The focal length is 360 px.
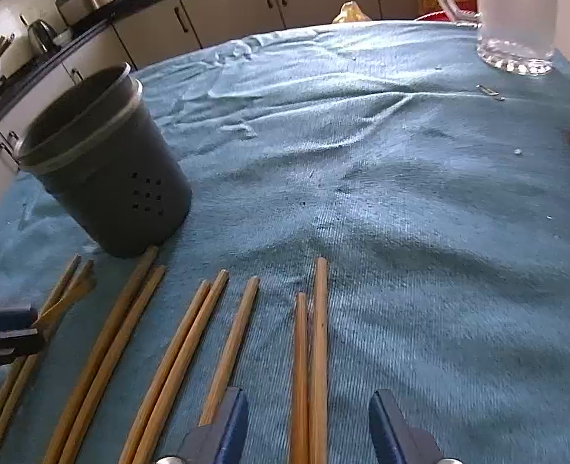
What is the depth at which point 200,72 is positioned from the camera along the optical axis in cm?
41.0

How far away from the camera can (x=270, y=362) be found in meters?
0.151

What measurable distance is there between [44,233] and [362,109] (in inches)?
11.63

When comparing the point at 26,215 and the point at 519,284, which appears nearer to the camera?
the point at 519,284

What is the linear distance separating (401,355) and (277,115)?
213 millimetres

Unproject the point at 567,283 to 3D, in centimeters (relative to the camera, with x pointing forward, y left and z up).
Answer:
(13.4, -13.7, -1.8)

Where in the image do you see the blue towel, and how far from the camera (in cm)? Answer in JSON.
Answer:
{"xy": [430, 227], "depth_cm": 17.5}

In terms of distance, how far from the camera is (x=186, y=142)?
0.970 feet

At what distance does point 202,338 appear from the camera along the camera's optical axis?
0.553 feet

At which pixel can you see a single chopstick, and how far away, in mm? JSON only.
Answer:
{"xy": [234, 339], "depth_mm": 158}

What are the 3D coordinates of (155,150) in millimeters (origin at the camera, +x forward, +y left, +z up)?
(197, 75, 49)

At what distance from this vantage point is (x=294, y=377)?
141 millimetres

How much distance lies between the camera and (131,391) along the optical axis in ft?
0.522

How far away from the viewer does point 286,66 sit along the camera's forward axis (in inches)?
13.84

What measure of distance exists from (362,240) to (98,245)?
188mm

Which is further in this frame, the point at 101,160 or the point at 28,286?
the point at 28,286

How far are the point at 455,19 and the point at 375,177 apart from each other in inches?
9.71

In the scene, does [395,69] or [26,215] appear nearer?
[395,69]

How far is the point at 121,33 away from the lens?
133.9cm
